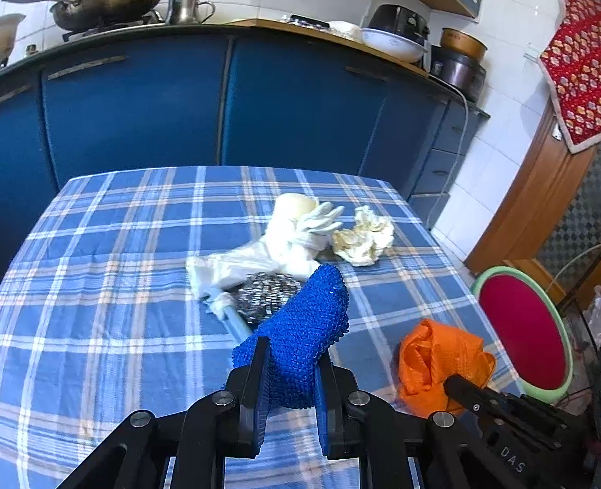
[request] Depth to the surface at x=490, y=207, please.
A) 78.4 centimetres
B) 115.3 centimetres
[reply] B
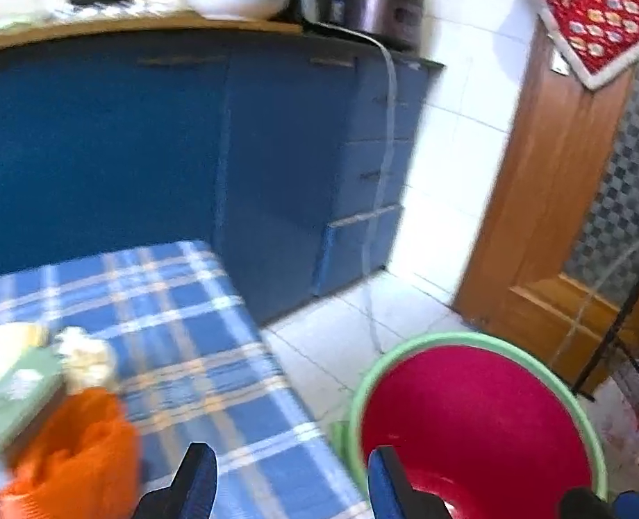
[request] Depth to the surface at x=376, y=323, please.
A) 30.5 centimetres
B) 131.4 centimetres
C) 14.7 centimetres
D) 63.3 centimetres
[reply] B
